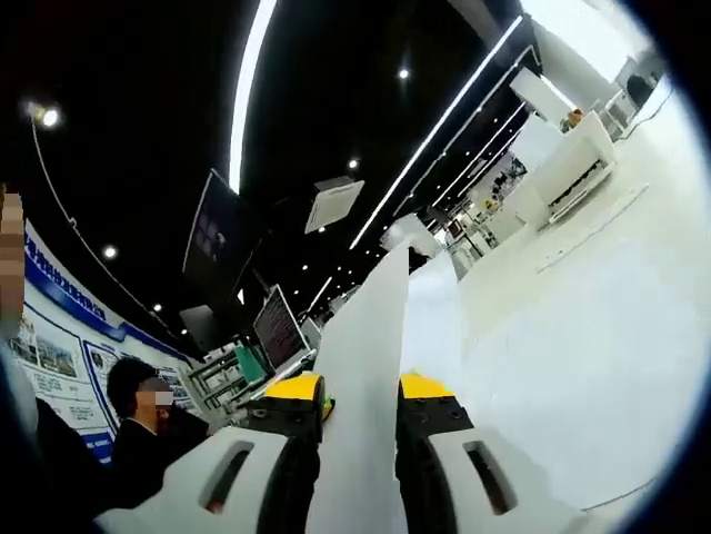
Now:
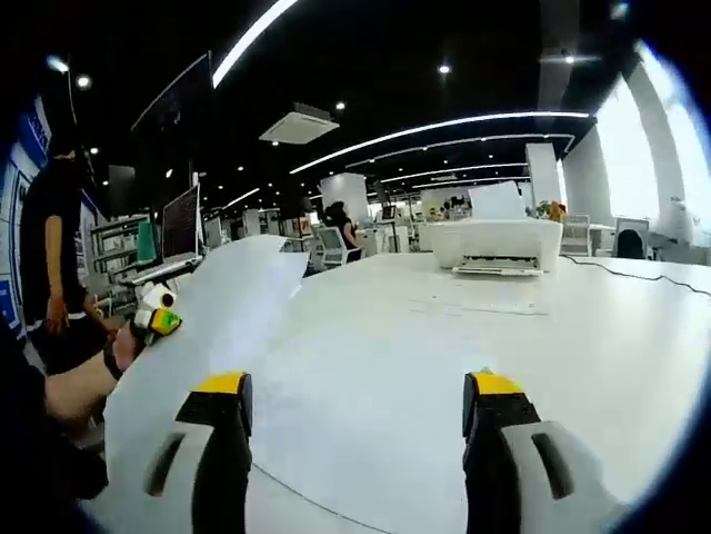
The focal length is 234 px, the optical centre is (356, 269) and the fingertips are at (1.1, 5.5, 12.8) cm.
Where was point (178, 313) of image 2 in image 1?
[328, 394]
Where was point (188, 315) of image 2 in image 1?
[339, 395]
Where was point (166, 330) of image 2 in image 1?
[325, 414]
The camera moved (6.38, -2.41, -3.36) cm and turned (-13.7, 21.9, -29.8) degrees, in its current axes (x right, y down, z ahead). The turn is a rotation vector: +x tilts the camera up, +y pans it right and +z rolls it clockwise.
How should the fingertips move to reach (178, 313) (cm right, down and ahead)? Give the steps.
Match in image 1: (328, 394)
Lens distortion: large, but it mostly cancels out here
Without the rotation = (328, 394) rotated by (13.7, -21.9, 29.8) degrees = (186, 290)
Disparity in y = 290 − 313 = -23 px
Pixels from centre = 290 − 269 = 21 px
Depth = (focal length × move down − pixels from centre × move ahead) / disparity = (234 × (-2.41) − 21 × (-3.36)) / (-23) = (-563.94 − (-70.56)) / (-23) = -493.38 / (-23) = 21.5 cm
Right of the camera ≈ -21.2 cm
Down from the camera ≈ 5.1 cm
Offset = (right, down, depth) − fingertips = (-21.2, 5.1, 21.5) − (1.1, 5.5, 12.8) = (-22.3, -0.4, 8.7) cm
Would closing now pinch that exact spot? no
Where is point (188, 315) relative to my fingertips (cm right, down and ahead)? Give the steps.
Match in image 1: (339, 395)
Lens distortion: too large to triangulate
Depth ≈ 20.1 cm
Right of the camera ≈ -18.1 cm
Down from the camera ≈ 4.9 cm
Offset = (right, down, depth) − fingertips = (-18.1, 4.9, 20.1) − (1.1, 5.5, 12.8) = (-19.2, -0.6, 7.3) cm
Would closing now pinch that exact spot? no
